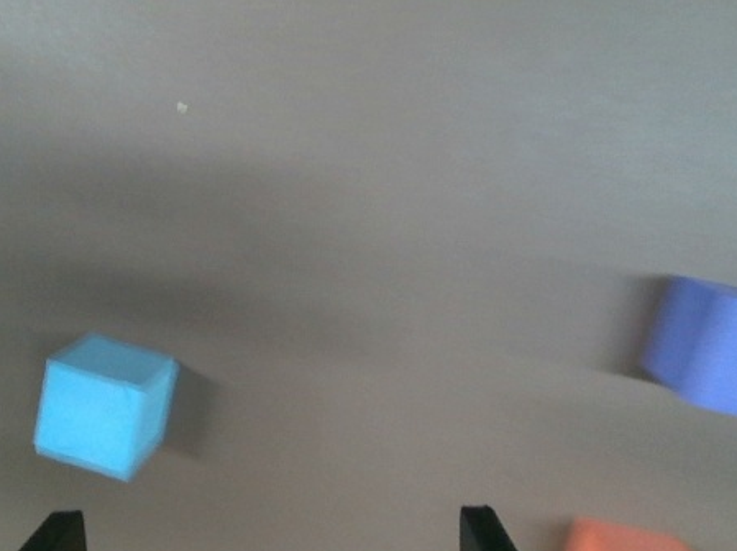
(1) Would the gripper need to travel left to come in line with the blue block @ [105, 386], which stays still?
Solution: yes
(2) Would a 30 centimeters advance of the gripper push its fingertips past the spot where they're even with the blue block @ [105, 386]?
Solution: yes
